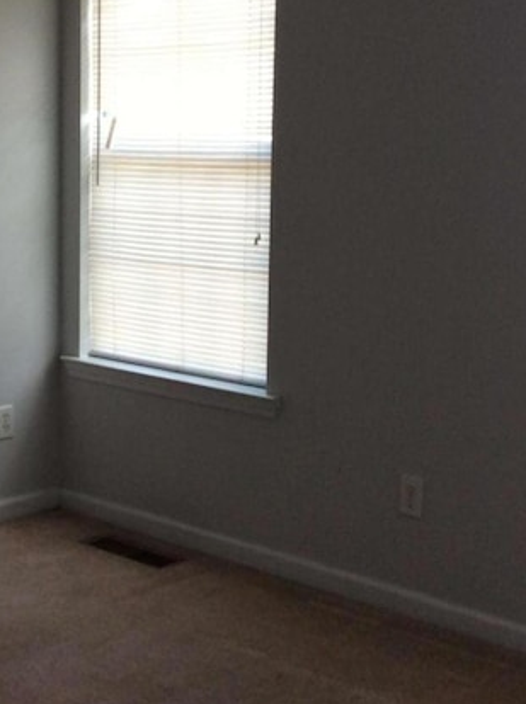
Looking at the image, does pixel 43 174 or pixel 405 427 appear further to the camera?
pixel 43 174

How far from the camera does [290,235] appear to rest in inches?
147

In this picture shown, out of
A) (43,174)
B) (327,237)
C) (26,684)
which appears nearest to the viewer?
(26,684)

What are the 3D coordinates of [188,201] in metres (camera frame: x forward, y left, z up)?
(4.05, 0.24, 0.47)

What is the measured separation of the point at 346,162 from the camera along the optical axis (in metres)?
3.57

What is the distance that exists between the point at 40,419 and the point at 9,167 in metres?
0.87

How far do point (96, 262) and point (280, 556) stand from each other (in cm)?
121

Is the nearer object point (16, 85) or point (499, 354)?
point (499, 354)

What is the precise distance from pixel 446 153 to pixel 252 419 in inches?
40.5

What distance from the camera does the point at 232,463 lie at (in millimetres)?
3973

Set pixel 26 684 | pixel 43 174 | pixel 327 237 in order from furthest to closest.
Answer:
pixel 43 174
pixel 327 237
pixel 26 684

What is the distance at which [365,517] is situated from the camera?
12.0ft

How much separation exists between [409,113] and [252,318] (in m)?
0.84

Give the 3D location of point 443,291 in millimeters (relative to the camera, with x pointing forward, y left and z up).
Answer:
(3409, -469, 159)

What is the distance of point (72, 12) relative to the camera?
421cm

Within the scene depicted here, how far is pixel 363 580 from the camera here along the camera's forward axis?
3.68m

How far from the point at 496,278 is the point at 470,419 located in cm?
38

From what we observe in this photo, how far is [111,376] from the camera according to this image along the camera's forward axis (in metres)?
4.27

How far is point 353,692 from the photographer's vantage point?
3.08 meters

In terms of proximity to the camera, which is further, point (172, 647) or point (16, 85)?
point (16, 85)

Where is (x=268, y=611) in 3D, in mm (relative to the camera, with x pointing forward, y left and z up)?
(3578, -12, -706)

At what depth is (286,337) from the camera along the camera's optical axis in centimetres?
378

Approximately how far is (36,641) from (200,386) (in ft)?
3.35
